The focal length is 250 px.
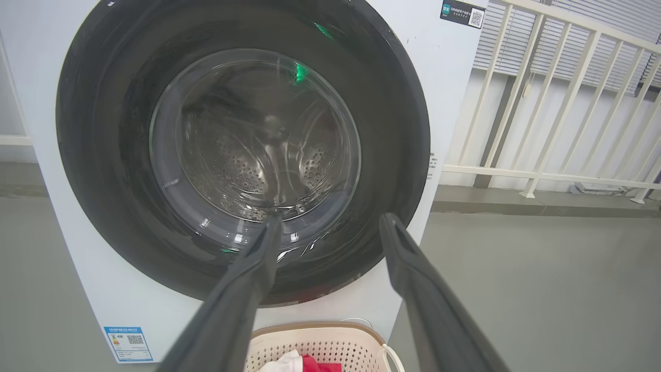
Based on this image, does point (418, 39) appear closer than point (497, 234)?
Yes

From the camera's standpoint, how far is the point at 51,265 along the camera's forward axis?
71.7 cm

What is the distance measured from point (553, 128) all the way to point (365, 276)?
1574 millimetres

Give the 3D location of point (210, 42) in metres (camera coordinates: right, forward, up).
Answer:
(-0.140, 0.290, 0.160)

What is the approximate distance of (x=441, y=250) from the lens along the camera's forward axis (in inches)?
41.26

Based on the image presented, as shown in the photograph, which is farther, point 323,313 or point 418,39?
point 323,313

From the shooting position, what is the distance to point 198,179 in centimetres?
40.5

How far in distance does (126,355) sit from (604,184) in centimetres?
255.9

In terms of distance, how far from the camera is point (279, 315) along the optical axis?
48.8 cm

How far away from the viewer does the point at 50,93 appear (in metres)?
0.289

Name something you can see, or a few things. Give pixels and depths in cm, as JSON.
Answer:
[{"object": "blue label", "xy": [128, 343], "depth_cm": 46.3}]

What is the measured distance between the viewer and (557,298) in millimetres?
830

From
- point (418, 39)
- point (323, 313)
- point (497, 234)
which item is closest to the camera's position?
point (418, 39)

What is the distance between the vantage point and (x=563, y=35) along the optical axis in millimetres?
1155

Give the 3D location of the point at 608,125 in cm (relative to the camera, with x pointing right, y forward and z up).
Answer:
(163.0, 139.8, 31.8)

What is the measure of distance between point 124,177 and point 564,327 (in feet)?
3.735

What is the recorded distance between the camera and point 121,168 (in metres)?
0.329

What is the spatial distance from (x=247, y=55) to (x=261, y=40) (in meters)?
0.035
